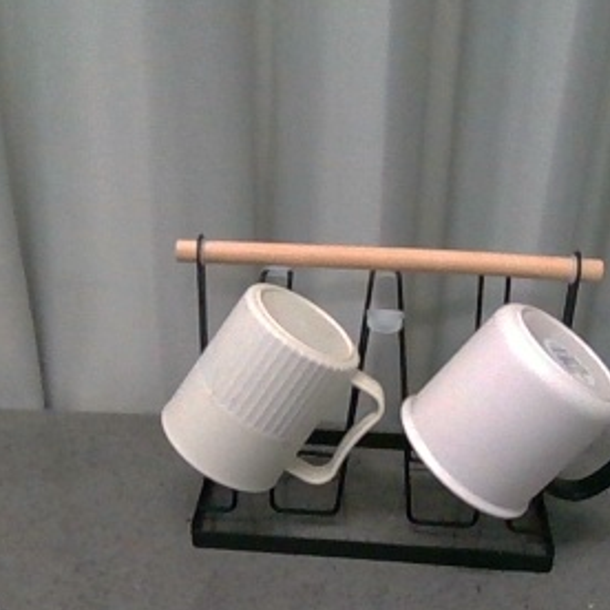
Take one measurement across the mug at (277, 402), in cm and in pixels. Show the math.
Actual size: about 11.4 cm
Edge pixels: (220, 483), (334, 323)
Apparent size = sqrt((334 - 220)^2 + (483 - 323)^2) = 196 px
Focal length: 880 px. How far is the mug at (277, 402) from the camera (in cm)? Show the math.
Distance = focal length * actual size / apparent size = 880 * 11.4 / 196 = 51.2 cm
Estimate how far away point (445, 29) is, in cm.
57.7
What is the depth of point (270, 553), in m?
0.55
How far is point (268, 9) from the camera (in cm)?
57.4
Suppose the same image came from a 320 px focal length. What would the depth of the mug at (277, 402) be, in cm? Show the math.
Distance = focal length * actual size / apparent size = 320 * 11.4 / 196 = 18.6 cm
